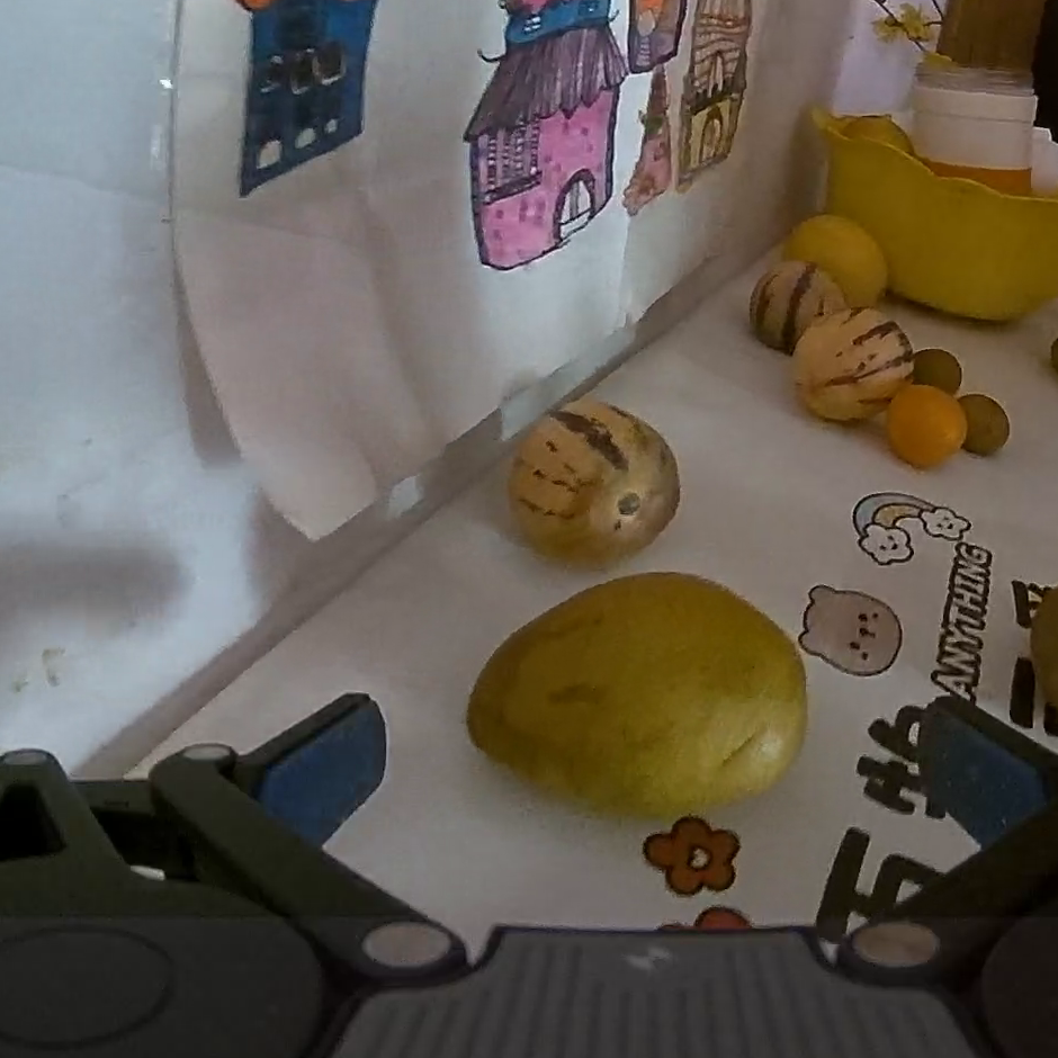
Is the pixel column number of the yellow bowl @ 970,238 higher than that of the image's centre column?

Yes

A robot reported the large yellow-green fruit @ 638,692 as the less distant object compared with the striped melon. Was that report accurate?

Yes

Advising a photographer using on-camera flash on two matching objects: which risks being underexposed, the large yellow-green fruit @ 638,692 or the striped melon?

The striped melon

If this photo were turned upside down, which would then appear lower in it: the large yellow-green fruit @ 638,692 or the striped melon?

The striped melon

